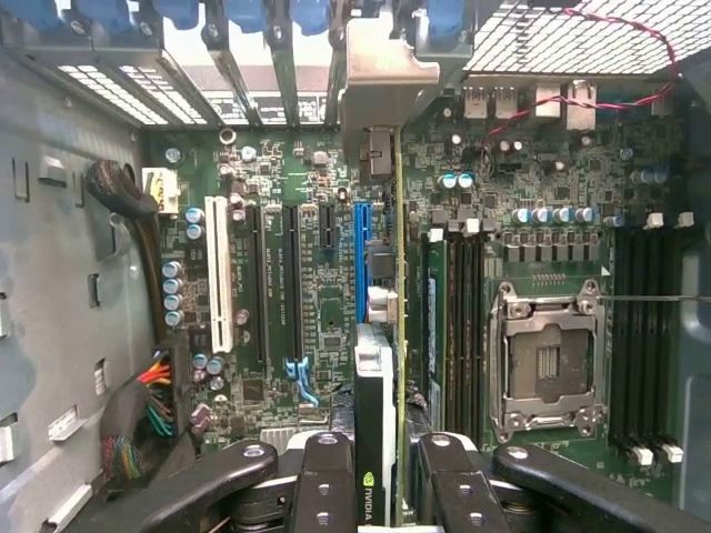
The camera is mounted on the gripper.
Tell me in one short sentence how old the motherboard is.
I can't tell the motherboard's age from this photo.
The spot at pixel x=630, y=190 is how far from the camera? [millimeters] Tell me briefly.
About 270 mm.
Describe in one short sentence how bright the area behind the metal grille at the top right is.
The area behind the grille is very bright, almost white.
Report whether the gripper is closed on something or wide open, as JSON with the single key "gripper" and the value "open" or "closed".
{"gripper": "closed"}
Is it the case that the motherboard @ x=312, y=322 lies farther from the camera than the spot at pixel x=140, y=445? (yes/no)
yes
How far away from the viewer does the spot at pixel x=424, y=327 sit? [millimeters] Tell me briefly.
261 mm, roughly.
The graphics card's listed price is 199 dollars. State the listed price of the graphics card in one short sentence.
The graphics card's listed price is 199 dollars.
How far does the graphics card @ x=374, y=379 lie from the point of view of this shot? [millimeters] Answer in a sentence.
Its depth is about 120 mm.
